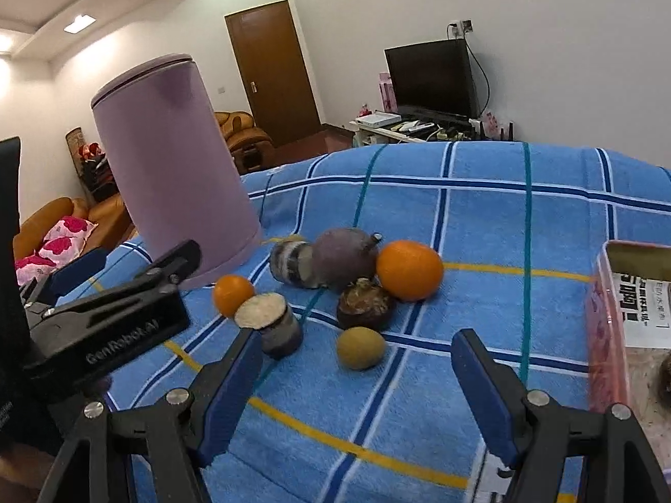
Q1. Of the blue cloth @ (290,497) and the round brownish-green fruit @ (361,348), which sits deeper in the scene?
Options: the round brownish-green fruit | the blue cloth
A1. the round brownish-green fruit

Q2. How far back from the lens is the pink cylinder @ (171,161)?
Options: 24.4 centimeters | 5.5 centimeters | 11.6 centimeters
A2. 24.4 centimeters

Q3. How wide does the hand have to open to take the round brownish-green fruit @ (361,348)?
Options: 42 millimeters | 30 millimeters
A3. 30 millimeters

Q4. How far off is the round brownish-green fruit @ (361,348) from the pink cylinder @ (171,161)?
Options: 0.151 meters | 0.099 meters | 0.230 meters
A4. 0.230 meters

